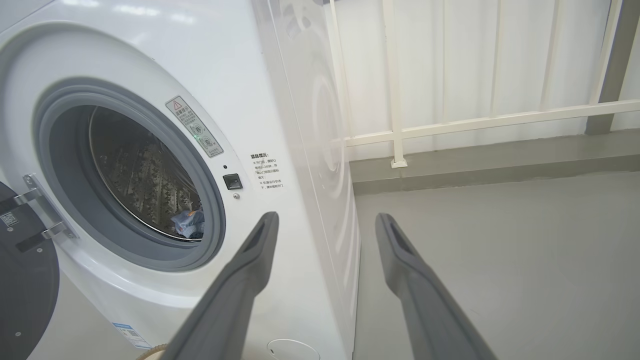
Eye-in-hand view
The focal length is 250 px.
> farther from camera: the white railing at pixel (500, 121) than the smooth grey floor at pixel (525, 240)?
yes
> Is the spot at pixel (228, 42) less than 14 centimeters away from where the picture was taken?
no
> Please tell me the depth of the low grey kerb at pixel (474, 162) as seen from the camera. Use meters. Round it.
About 1.04 meters from the camera.
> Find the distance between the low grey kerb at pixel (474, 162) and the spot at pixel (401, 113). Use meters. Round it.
Straight line: 0.38 meters.
